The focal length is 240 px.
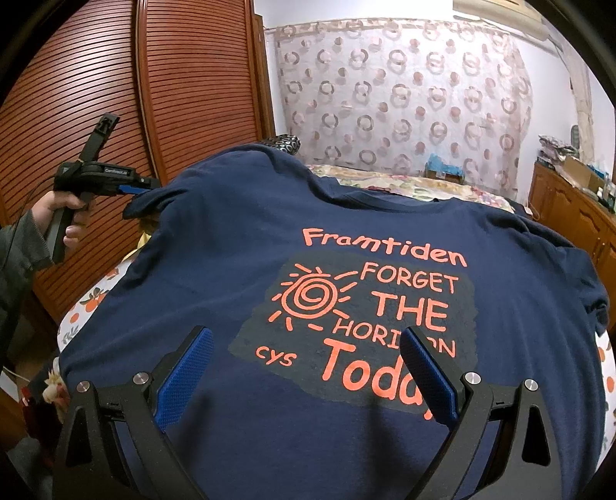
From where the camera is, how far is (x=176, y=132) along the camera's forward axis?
76.7 cm

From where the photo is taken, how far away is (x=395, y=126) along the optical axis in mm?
1671

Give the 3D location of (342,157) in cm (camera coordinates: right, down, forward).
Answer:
(31.1, -96.8, 206.2)

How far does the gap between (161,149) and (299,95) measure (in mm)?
1633

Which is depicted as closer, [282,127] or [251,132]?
[251,132]

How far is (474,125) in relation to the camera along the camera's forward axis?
1.322 m

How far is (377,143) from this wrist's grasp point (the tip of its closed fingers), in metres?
2.096

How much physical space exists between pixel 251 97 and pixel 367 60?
1.120 m

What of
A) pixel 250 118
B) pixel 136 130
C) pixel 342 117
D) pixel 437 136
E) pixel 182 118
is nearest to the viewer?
pixel 136 130

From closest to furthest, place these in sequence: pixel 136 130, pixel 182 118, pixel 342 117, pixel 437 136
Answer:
pixel 136 130, pixel 182 118, pixel 437 136, pixel 342 117

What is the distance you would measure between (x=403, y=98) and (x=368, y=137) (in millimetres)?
489

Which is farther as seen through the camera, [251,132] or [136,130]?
[251,132]

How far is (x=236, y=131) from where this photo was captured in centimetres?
108.3

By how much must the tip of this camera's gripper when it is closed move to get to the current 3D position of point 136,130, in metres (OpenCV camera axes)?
(-0.627, -0.516, 0.477)

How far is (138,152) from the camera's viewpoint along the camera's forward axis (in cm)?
65.1

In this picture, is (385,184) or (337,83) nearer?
(385,184)

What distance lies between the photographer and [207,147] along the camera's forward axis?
946 mm

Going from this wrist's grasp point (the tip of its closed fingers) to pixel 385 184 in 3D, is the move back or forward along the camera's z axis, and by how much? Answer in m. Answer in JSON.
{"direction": "forward", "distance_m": 1.111}

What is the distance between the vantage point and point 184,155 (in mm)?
847

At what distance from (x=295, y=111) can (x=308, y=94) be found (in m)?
0.219

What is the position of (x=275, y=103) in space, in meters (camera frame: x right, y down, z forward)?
(-0.316, -1.512, 1.911)

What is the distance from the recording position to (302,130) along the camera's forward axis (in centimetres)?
206.6

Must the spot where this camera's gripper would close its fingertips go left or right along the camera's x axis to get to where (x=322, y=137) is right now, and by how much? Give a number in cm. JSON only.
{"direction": "right", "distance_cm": 12.9}

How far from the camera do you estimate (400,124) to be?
164.2 centimetres

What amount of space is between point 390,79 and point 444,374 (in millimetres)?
2125

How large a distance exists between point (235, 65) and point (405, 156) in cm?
150.7

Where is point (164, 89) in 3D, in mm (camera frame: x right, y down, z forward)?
(-559, -676, 627)
